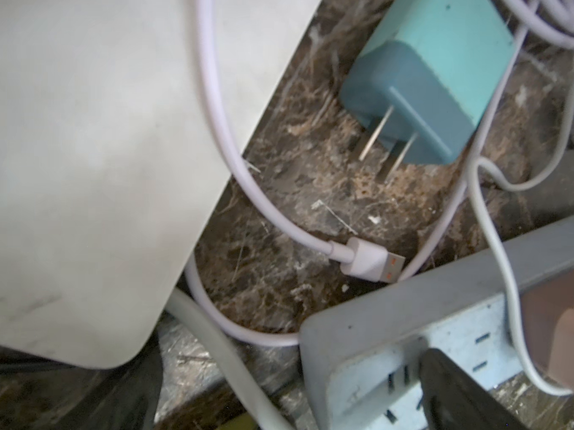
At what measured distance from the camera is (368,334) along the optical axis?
9.6 cm

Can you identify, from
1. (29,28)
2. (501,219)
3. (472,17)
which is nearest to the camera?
(29,28)

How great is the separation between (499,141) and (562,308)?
7.2 centimetres

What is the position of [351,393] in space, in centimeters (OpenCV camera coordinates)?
(2.0, 5.2, 9.0)

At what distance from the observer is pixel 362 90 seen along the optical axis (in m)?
0.09

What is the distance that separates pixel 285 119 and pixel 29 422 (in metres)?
0.12

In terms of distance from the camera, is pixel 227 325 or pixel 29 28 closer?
pixel 29 28

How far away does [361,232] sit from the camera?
117 millimetres

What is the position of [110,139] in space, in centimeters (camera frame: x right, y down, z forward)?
(-4.2, -1.7, 6.7)

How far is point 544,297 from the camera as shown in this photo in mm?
103

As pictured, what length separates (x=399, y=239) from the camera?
0.12 metres

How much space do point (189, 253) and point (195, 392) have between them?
0.06m

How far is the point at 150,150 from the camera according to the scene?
7.1cm

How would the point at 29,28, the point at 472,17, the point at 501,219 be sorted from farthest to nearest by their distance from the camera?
the point at 501,219 → the point at 472,17 → the point at 29,28

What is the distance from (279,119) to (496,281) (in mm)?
101

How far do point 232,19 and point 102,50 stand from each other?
3.2 centimetres

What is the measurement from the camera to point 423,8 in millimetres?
79

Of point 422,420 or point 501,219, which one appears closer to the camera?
point 422,420

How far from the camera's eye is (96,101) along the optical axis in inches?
2.56

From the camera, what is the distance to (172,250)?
0.08 m

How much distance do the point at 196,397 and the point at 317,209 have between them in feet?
0.26

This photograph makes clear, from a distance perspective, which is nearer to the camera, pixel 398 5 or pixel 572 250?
pixel 398 5

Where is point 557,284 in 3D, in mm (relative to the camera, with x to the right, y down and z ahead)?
(103, 25, 108)
